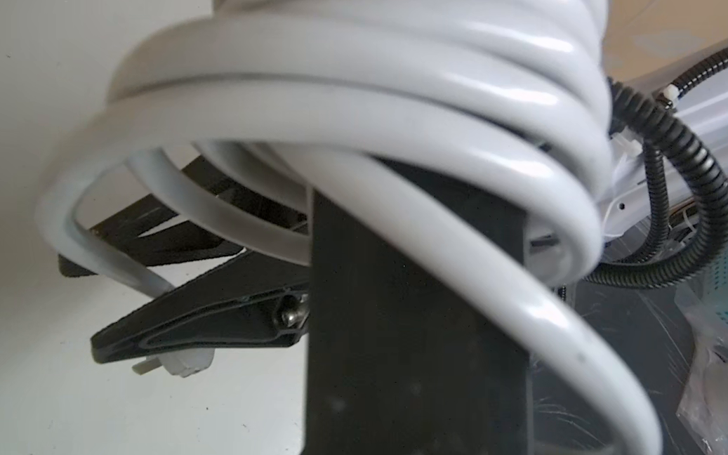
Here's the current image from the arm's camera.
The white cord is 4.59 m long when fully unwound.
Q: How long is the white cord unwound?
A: The white cord is 4.59 m long when unwound.
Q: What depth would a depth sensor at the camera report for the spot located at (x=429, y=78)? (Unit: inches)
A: approx. 2.3 inches
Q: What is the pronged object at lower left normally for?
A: Connecting to a power outlet
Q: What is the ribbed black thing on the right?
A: A corrugated tube
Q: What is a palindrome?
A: A palindrome is a word or phrase that reads the same forwards and backwards.
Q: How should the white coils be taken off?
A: Unwind them gently, without kinking
